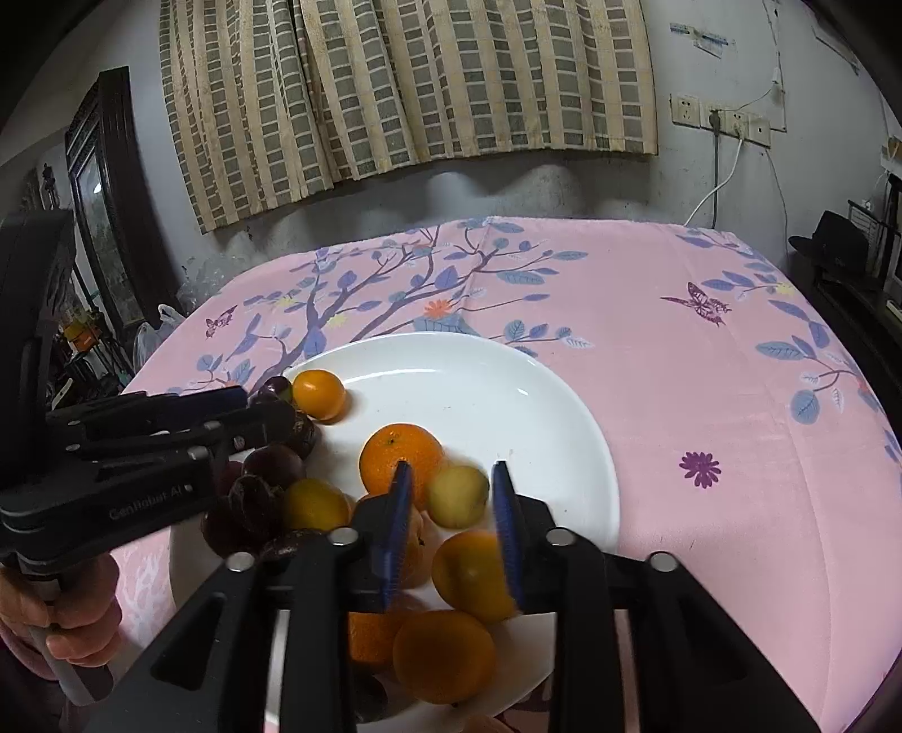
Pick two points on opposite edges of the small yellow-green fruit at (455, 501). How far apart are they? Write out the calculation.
Physical span ≈ 3.4 cm
Edge pixels: (449, 529), (464, 460)
Apparent span = √((464 − 449)² + (529 − 460)²) = 71 px
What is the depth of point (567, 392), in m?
0.183
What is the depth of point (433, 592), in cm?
14.1
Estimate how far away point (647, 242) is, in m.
0.372
